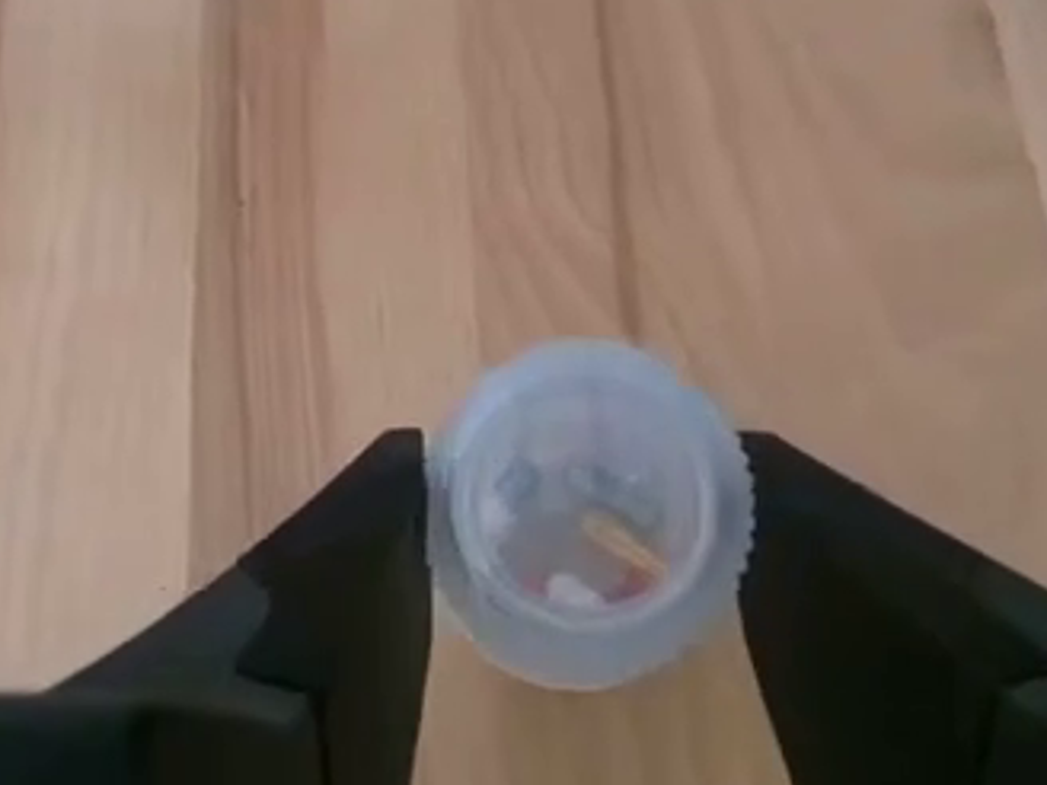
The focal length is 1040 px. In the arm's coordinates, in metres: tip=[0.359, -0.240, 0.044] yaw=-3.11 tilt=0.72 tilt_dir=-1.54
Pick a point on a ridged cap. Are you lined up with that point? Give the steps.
Ridged cap: pixel (588, 515)
Where the gripper would land if lowered straight down: (576, 488)
Error right in the image ~ 0.000 m
Error up in the image ~ -0.005 m
Image right, in the arm's axes = (cos(yaw), sin(yaw)) = (cos(-3.11), sin(-3.11)) = (-1.000, -0.032)
Image up, in the arm's axes = (-sin(yaw), cos(yaw)) = (0.032, -1.000)
Move = error right * image right + error up * image up = 0.000 * (-1.000, -0.032) + (-0.005) * (0.032, -1.000) = (0.000, 0.005) m
Goal = tip + move = (0.359, -0.240) + (0.000, 0.005) = (0.359, -0.235) m
Length of the move = sqrt(0.000**2 + 0.005**2) = 0.005 m
Lined up (within 0.02 m)? 0.005 < 0.02, so yes
